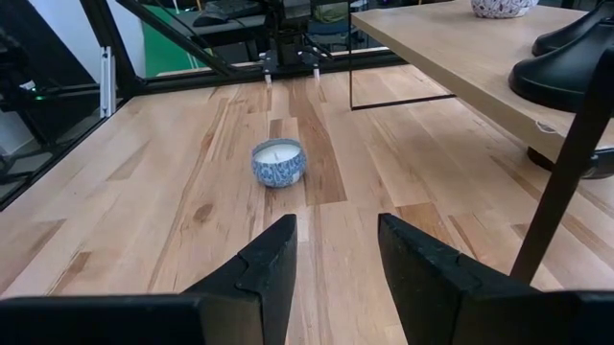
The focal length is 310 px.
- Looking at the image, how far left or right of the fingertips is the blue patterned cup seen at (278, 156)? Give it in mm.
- left: 51 millimetres
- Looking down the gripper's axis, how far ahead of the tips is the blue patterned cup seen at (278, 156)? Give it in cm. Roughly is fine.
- 25 centimetres
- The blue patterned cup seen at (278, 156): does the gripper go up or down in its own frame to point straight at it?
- down
